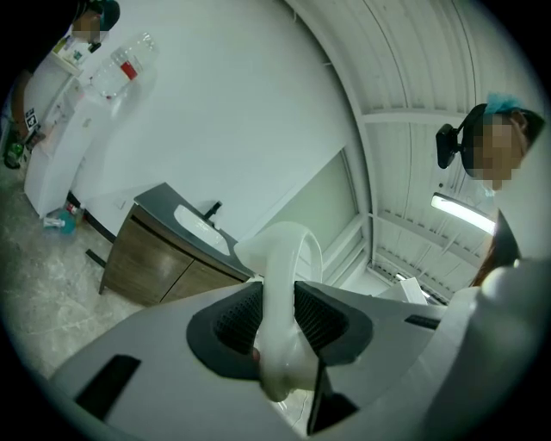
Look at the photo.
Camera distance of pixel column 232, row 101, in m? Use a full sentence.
In camera coordinates, pixel column 232, row 101 has a depth of 0.712 meters.
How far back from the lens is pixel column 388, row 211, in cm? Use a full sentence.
From where the picture was taken, pixel column 388, row 211 is about 212.9 centimeters away.
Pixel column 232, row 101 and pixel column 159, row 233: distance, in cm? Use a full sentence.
Pixel column 159, row 233 lies at a distance from pixel column 232, row 101 of about 96.7 centimeters.
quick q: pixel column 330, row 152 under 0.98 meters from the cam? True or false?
False.
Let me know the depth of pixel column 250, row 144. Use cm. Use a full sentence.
Relative to the camera, pixel column 250, row 144 sits at a depth of 91.4 centimeters.
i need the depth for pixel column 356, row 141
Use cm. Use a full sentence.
The range from the camera to pixel column 356, row 141 is 147.2 centimeters.
